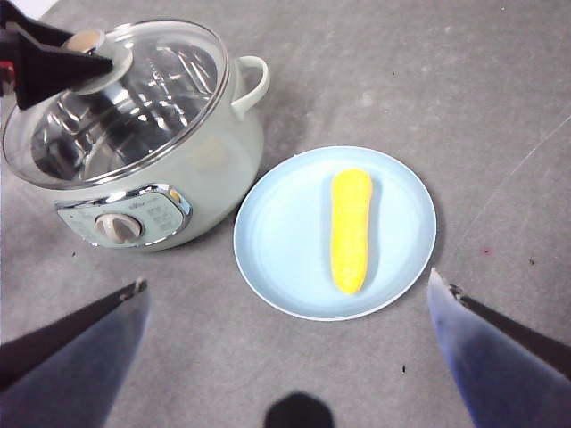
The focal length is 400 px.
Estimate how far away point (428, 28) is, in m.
0.570
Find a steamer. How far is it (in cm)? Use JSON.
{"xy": [205, 152], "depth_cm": 37.1}
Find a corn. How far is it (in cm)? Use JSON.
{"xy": [351, 230], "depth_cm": 37.5}
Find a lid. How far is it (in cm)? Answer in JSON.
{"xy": [116, 98], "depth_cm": 48.4}
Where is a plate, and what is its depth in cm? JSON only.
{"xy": [277, 241], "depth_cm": 42.3}
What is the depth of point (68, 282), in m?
0.458
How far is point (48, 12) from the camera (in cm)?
89.9
